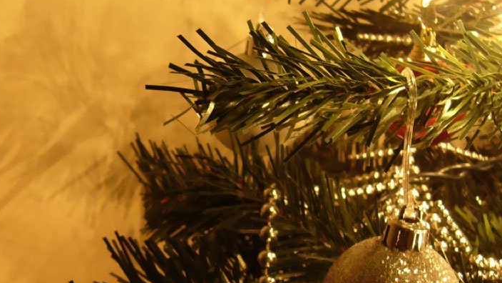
Say the depth of the silver beaded garland @ (268, 260). Use centimeters. Round it. Return JSON.
Answer: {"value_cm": 48}
Tell me how far into the scene the ornament hook @ (409, 142) sits, measured from the camera. Use centimeters. Round it. Return JSON.
Answer: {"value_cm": 38}
By what amount is pixel (45, 207) deeper than pixel (311, 81)? Use centimeters. Round it. Return JSON.
Answer: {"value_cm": 30}
From where this photo was taken, how far away is pixel (115, 83)? Use centimeters. Round it. Return JSON.
Answer: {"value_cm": 67}
the camera and pixel (395, 269) less than 80 cm apart? Return JSON.
Answer: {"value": true}
dist the silver beaded garland @ (268, 260) to pixel (395, 269)? Use centimeters. Round it. Return JSON.
Answer: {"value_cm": 12}
Taking depth into account, what's the distance between the ornament hook @ (409, 142) and pixel (45, 207)? Use centimeters. Round it. Return JSON.
Answer: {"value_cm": 33}
